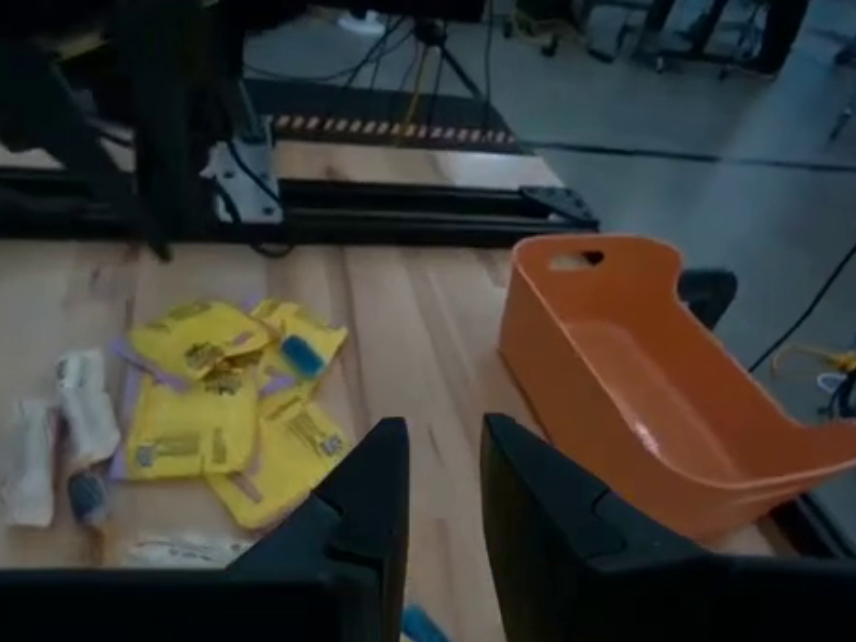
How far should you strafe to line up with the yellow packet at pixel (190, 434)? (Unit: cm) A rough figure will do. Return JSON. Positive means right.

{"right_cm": -11}

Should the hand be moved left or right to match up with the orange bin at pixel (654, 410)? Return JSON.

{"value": "right"}

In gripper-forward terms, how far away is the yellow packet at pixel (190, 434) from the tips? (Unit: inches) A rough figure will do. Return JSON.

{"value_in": 8}

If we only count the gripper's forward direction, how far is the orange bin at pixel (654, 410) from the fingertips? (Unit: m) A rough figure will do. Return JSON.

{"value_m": 0.28}

